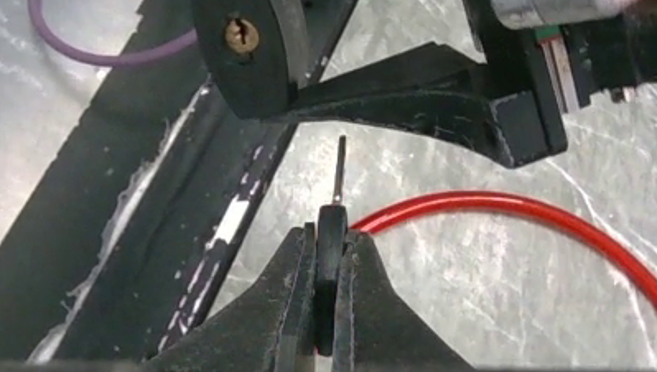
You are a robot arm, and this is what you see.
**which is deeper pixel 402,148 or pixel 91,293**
Pixel 402,148

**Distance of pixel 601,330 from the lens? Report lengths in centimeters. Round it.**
Approx. 50 cm

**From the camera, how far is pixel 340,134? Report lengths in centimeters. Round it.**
Approx. 50 cm

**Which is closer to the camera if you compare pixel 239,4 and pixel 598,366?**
Pixel 239,4

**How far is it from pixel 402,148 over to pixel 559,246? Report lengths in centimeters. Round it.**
Approx. 14 cm

